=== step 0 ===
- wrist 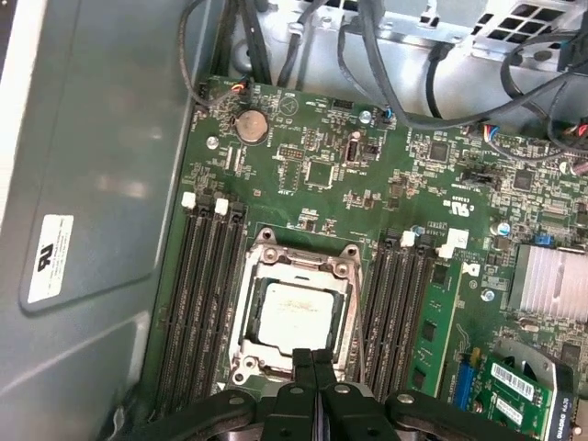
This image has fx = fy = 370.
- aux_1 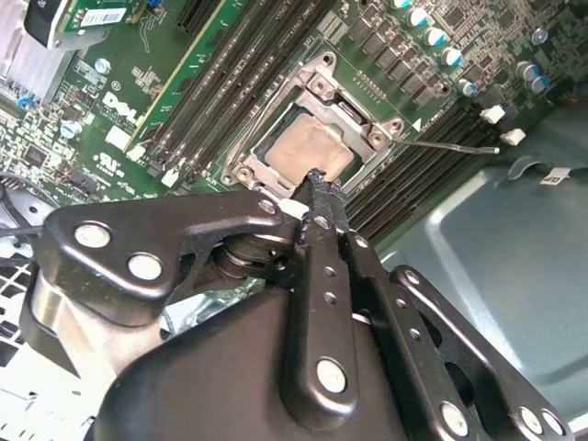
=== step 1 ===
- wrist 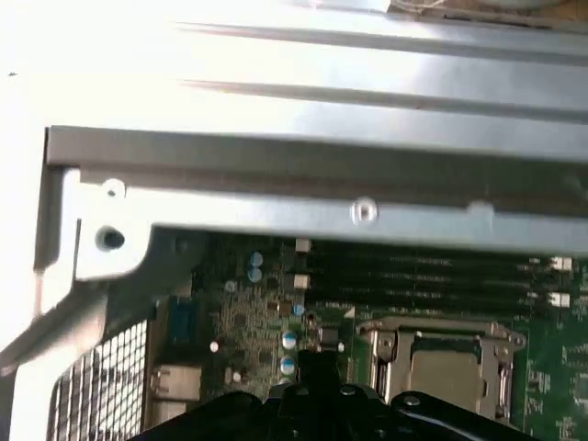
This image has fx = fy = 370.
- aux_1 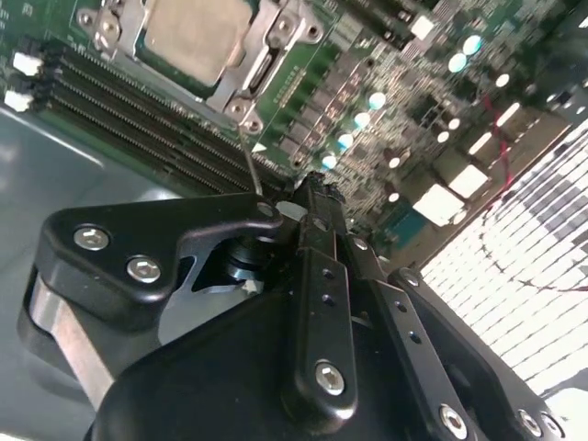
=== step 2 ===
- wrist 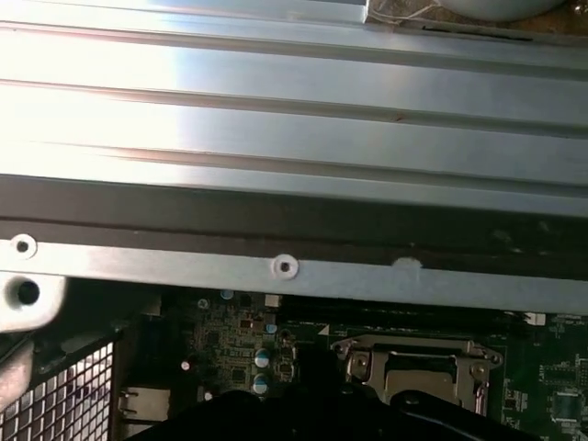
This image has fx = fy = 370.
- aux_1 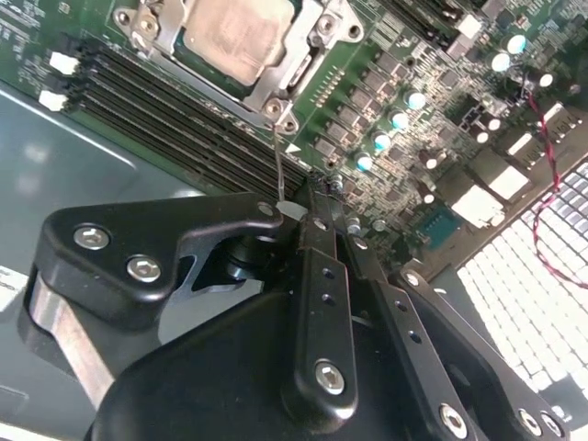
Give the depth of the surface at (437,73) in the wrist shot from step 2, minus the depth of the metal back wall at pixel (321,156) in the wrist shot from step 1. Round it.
17 cm
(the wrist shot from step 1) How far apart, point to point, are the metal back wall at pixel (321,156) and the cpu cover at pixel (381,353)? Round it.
17 cm
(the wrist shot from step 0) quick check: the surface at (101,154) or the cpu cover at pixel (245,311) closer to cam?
the surface at (101,154)
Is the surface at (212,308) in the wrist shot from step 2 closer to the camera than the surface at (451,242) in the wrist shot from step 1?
nope
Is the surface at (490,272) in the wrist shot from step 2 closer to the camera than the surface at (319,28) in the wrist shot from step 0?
yep
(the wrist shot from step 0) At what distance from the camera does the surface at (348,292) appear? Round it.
23 cm
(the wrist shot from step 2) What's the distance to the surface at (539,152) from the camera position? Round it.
25 cm
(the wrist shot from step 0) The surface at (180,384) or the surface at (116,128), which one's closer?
the surface at (116,128)
